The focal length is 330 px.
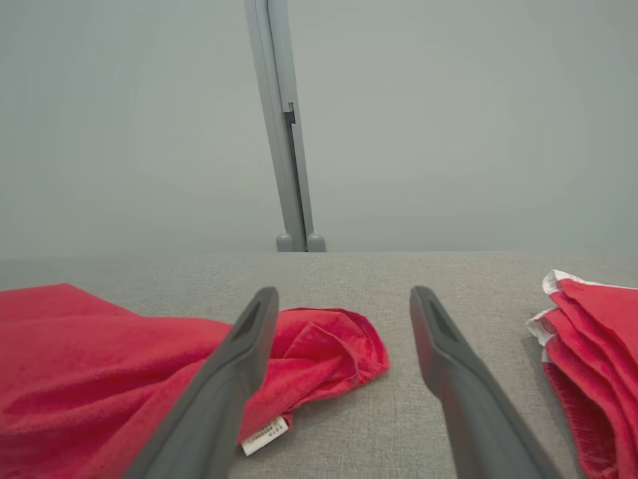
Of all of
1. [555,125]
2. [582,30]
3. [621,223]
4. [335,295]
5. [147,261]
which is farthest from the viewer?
[621,223]

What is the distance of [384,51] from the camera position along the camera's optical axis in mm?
554

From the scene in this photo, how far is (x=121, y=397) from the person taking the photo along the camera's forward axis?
0.503ft

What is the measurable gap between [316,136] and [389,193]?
0.181 meters

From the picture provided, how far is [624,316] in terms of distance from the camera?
0.187 meters

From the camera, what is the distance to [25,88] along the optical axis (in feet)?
2.264

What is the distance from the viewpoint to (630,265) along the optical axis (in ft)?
1.091

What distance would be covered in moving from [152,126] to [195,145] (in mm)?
89

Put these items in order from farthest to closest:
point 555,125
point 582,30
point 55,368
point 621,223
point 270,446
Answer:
point 621,223, point 555,125, point 582,30, point 270,446, point 55,368

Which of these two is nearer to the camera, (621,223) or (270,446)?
(270,446)

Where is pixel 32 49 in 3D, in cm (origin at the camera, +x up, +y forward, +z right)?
(36.0, 65.3, -54.4)

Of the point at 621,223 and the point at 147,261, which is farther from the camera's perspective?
the point at 621,223

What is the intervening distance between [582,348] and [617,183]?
0.590 m

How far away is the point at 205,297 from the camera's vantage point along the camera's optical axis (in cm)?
32.6

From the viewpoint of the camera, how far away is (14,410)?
0.470 feet

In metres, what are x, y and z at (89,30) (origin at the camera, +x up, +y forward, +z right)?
(0.374, 0.621, -0.412)

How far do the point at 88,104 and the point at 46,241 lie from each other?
419 mm

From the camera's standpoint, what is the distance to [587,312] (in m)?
0.192

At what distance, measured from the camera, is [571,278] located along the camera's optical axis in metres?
0.227

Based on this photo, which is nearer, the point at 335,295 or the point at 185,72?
the point at 335,295

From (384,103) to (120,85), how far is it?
499mm

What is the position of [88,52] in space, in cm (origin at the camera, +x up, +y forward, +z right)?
(34.3, 63.9, -42.6)

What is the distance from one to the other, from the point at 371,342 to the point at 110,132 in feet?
2.394
